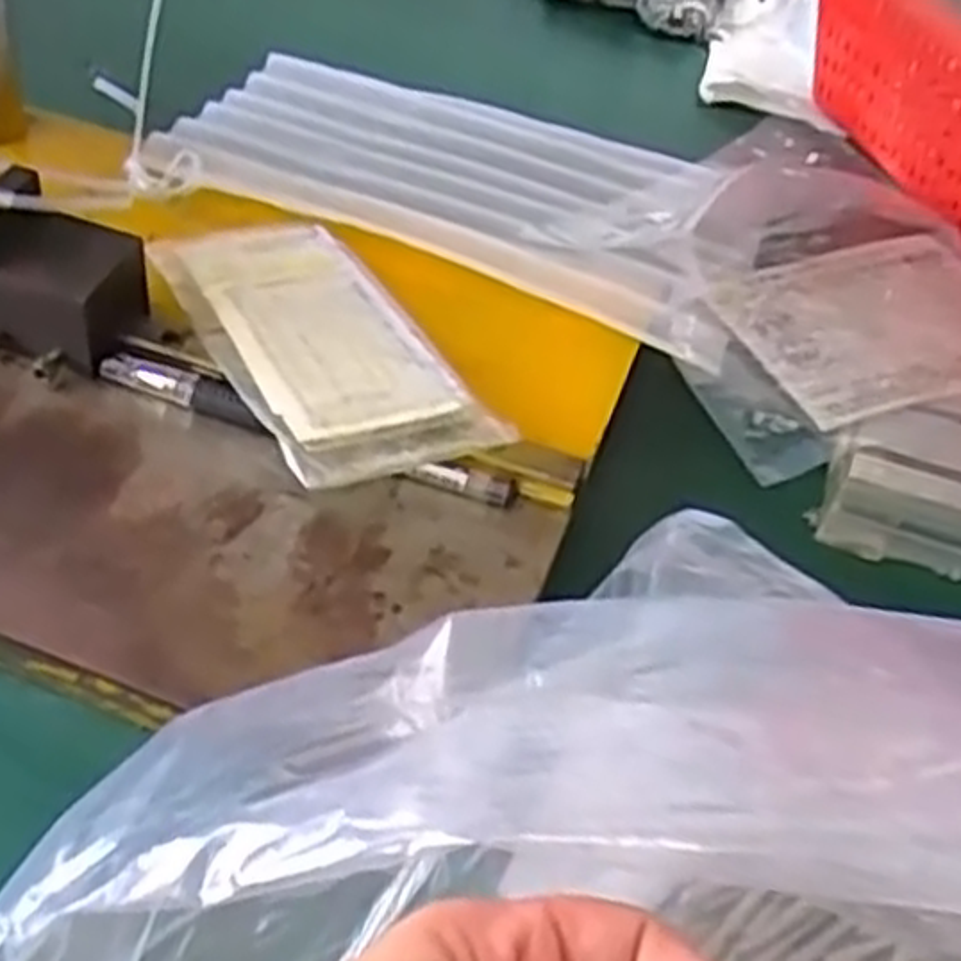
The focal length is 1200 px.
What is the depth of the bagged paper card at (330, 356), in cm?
42.4
